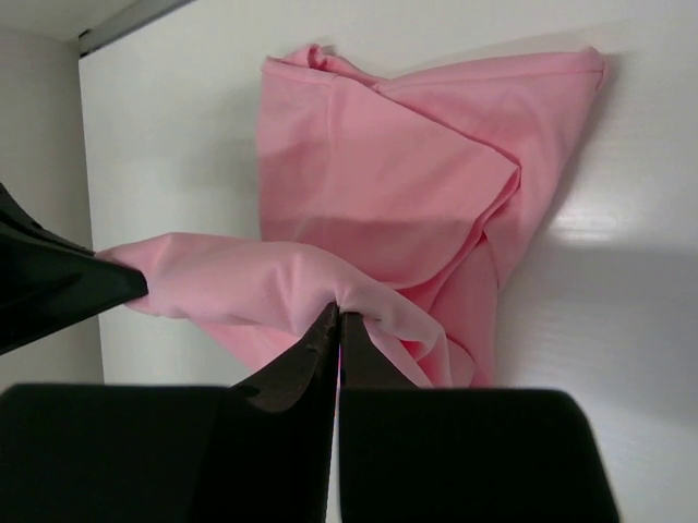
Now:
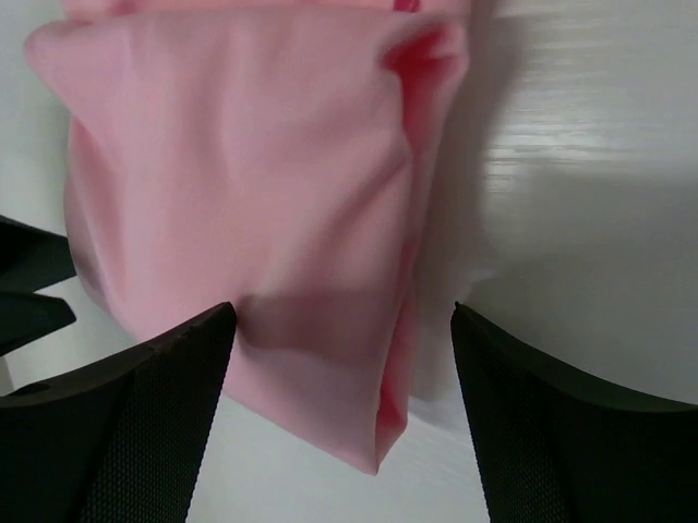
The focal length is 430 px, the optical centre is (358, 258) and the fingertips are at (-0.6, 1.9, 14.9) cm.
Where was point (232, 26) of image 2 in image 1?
[408, 154]
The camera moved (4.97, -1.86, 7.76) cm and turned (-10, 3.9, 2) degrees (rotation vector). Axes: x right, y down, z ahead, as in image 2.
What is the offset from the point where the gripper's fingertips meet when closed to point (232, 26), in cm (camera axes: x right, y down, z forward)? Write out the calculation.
In image 1: (408, 154)
Lens distortion: small
Without the rotation = (408, 154) rotated by (10, -3.9, -2) degrees = (375, 70)
Shift in x = 375 − 232 = 143 px
Pixels from centre = 375 − 358 = 17 px
Depth = (focal length × move right − pixels from centre × move ahead) / shift = (430 × 4.97 − 17 × 7.76) / 143 = (2137.1 − 131.92) / 143 = 2005.18 / 143 = 14.0 cm
Right of the camera = (x − centre x) × depth / focal length = (232 − 358) × 14.0 / 430 = -4.1 cm
Down from the camera = (y − centre y) × depth / focal length = (26 − 258) × 14.0 / 430 = -7.6 cm
From the fingertips = (right, down, depth) − fingertips = (-4.1, -7.6, 14.0) − (-0.6, 1.9, 14.9) = (-3.5, -9.5, -0.9) cm
Between the fingers? no
